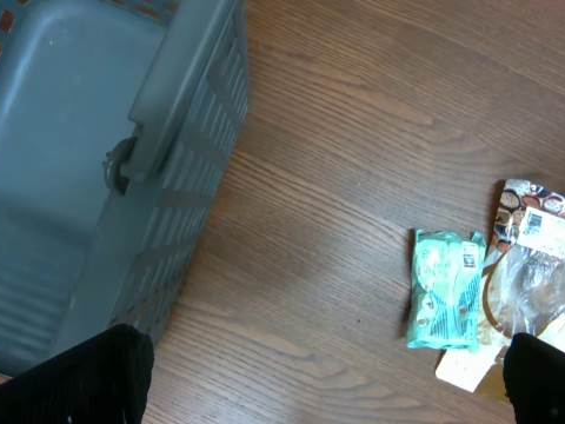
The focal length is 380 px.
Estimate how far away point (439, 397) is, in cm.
41.1
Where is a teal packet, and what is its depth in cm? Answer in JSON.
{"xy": [449, 254], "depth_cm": 38.9}
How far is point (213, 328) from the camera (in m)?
0.40
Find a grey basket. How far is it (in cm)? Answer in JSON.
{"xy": [80, 74], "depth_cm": 38.1}
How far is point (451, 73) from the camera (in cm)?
41.7
